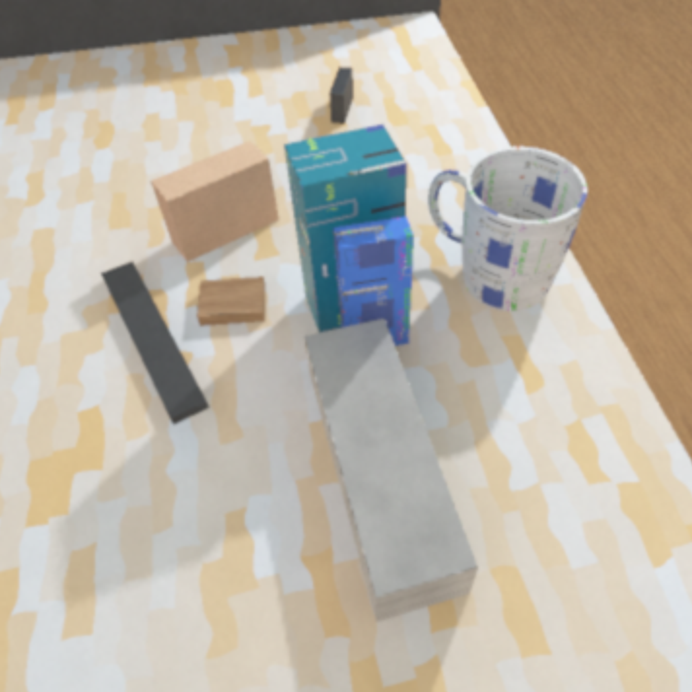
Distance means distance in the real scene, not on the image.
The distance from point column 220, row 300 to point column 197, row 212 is 0.087 metres.
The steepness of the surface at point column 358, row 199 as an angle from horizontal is 90°.
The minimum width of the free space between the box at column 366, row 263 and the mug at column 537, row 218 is 0.066 metres.
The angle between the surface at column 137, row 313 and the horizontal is 0°.
